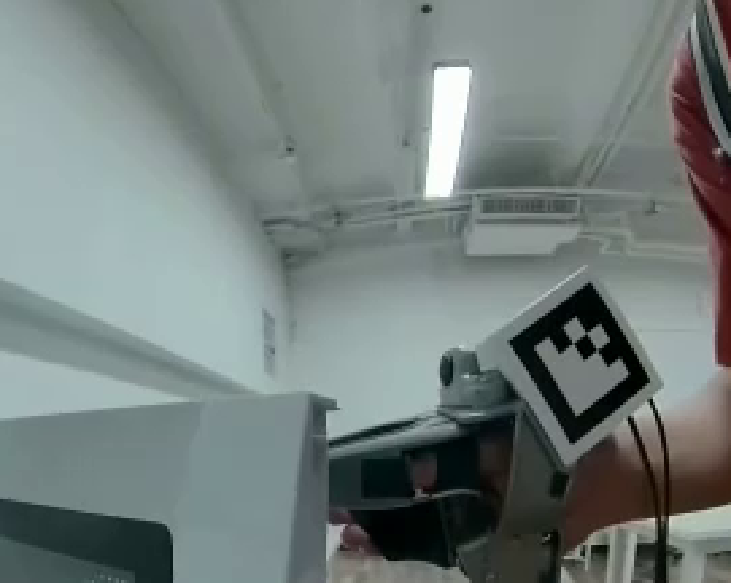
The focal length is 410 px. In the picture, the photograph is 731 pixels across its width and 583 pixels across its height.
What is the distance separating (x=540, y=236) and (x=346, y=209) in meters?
1.732

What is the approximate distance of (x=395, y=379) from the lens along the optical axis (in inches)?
157.06

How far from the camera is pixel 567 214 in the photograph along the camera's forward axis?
3706 mm

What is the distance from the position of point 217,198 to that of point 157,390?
137.4 centimetres

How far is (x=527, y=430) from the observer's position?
0.534 feet

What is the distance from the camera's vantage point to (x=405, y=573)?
2622 mm

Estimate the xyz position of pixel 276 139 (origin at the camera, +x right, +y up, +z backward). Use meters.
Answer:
(-0.550, 1.049, -2.844)

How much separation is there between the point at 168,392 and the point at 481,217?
293.1 centimetres

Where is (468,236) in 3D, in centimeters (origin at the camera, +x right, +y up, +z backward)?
(91.9, 51.0, -398.0)

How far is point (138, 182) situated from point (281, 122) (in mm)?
1282

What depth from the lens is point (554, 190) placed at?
3.506 m

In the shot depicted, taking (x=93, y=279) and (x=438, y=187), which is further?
(x=438, y=187)

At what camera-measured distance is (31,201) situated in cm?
99.9

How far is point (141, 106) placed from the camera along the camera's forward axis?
5.902ft

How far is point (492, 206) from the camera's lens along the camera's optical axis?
3756mm

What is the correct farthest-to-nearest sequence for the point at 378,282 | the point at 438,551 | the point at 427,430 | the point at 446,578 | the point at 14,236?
the point at 378,282 → the point at 446,578 → the point at 14,236 → the point at 438,551 → the point at 427,430

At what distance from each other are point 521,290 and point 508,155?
50.57 inches

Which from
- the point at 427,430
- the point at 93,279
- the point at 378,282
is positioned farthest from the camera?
the point at 378,282

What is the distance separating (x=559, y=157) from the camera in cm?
362.6

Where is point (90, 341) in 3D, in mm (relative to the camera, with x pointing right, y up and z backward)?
(-1025, -129, -1328)

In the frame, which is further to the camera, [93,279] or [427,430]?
[93,279]

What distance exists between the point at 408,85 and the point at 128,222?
6.511ft

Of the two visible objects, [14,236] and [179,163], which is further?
[179,163]
